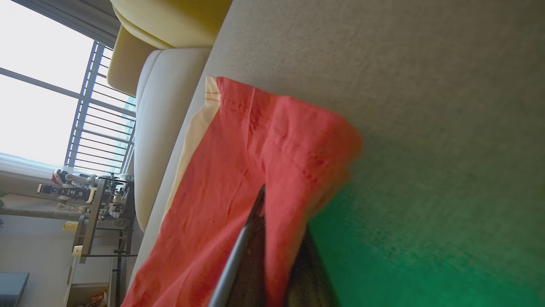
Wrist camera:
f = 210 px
1. Quick one: depth of point [93, 271]?
1: 2.1 m
2: 3.3 m
1
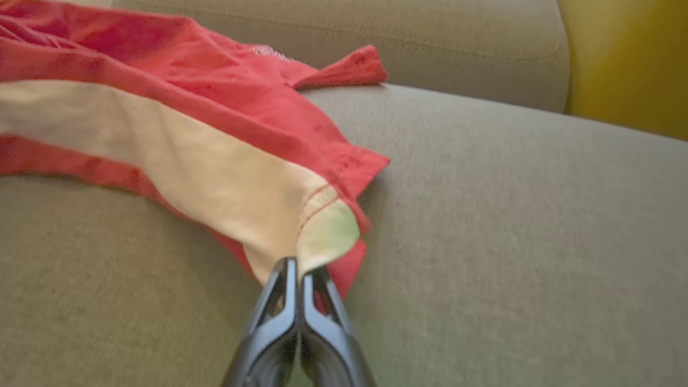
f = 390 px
2. Quick one: depth of point [629, 225]?
1: 0.2 m
2: 0.1 m
1
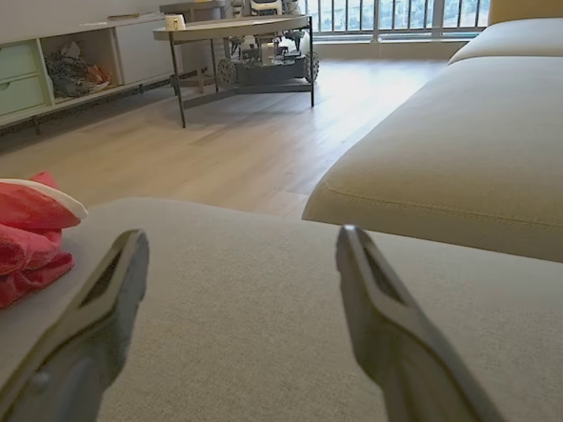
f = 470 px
3. Quick one: depth of point [154, 25]?
1: 1.4 m
2: 2.8 m
2
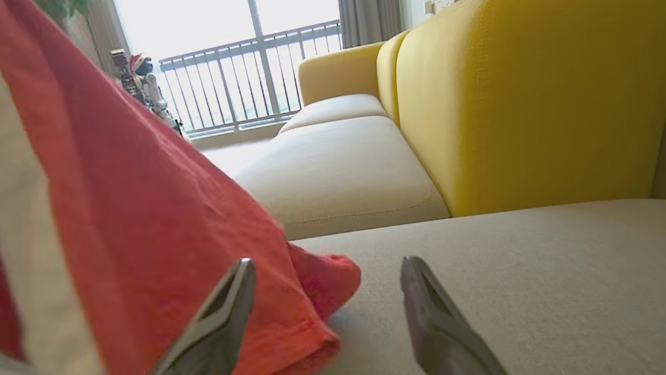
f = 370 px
4. Quick one: depth of point [445, 149]?
1: 2.2 m
2: 0.4 m
3: 0.7 m
4: 1.3 m
3
